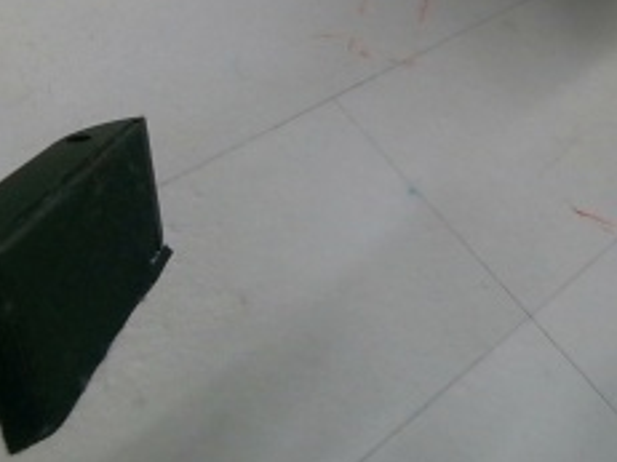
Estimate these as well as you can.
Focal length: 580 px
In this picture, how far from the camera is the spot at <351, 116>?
about 18.8 cm
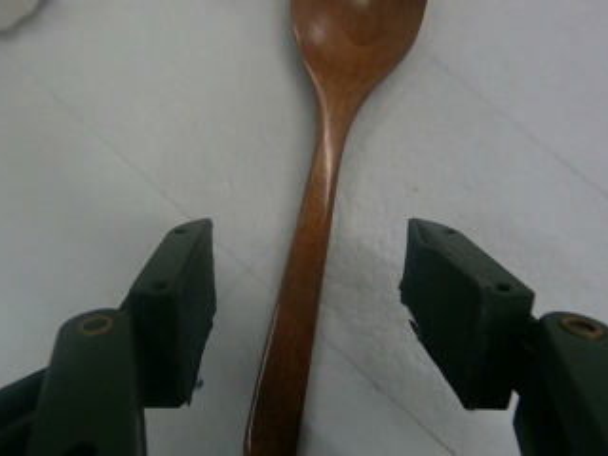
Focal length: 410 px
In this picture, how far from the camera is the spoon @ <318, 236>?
about 12.9 cm
